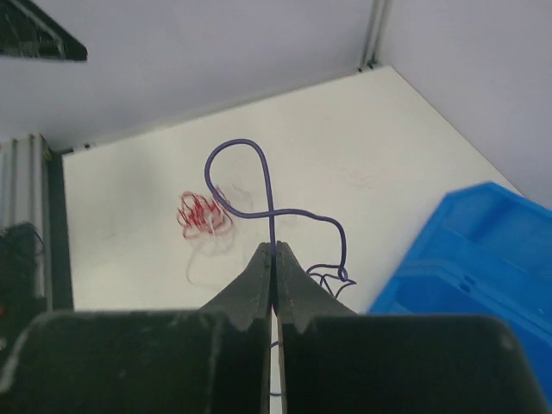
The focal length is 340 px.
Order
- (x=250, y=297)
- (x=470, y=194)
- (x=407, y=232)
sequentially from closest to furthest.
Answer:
(x=250, y=297)
(x=470, y=194)
(x=407, y=232)

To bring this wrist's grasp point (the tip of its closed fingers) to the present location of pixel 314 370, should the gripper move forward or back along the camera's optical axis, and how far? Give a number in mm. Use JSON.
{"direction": "back", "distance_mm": 115}

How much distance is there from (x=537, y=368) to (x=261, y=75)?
667 mm

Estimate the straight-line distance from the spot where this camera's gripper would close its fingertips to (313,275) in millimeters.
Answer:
337

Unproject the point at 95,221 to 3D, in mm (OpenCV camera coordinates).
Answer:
(-289, 16, 531)

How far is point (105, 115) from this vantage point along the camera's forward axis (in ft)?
2.152

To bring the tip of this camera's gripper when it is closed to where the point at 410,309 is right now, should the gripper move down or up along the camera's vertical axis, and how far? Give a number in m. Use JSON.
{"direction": "down", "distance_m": 0.109}

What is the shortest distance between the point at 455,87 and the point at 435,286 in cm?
41.0

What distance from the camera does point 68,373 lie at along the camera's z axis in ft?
0.100

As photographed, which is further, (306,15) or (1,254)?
(306,15)

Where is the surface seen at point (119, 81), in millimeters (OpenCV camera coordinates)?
(-290, -239, 615)

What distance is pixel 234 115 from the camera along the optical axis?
0.665 meters

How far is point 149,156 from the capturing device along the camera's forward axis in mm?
607

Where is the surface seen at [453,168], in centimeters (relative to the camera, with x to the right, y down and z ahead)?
(30.4, -7.4, 57.7)

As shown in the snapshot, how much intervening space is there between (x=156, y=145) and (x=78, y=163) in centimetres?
13.9

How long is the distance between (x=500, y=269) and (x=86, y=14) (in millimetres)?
725

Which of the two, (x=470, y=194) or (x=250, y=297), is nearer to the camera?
(x=250, y=297)

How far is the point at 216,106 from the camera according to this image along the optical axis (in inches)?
28.75

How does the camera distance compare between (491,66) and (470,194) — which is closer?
(470,194)

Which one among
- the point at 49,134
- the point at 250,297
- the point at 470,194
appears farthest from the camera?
the point at 49,134

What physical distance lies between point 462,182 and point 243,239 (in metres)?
0.376

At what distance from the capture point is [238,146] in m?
0.617

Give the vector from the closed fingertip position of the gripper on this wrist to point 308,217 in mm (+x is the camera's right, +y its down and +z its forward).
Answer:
(50, -8, 378)

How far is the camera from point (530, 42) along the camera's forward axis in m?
0.459

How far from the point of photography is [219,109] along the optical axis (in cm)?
70.9

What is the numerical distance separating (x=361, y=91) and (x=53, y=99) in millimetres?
589

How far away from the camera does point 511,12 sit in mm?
469
